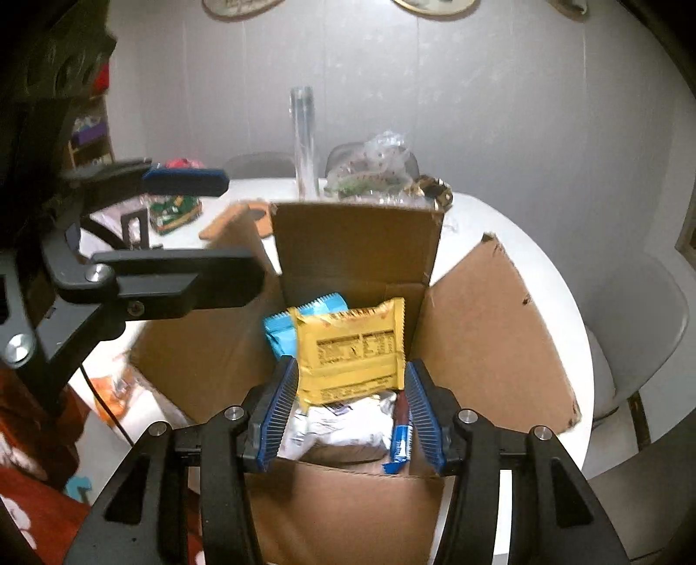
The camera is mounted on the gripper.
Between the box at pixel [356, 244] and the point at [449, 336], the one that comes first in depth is the point at [449, 336].
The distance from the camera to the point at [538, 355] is 4 inches.
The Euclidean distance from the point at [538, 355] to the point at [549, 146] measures 52 inches.
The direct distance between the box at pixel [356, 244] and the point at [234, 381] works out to 5 inches.
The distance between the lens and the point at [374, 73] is 33 inches.
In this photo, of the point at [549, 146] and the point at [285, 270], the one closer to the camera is the point at [285, 270].
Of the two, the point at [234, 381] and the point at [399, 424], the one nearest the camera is the point at [234, 381].
